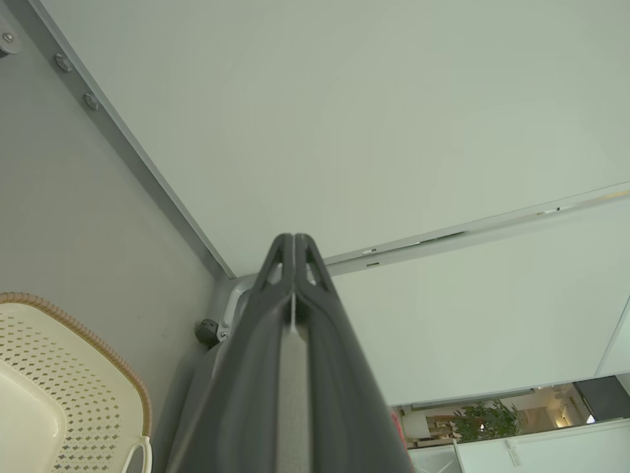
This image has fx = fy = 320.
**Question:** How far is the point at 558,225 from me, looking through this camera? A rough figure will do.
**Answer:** Looks like 82 centimetres.

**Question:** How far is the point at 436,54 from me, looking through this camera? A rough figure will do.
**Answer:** Looks like 56 centimetres.

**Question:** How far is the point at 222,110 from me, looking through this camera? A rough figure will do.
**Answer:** Looks like 60 centimetres.

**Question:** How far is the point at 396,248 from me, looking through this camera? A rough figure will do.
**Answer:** Looks like 87 centimetres.

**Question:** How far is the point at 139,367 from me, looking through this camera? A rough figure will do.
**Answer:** Looks like 59 centimetres.

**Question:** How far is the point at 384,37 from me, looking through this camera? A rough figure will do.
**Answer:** Looks like 53 centimetres.

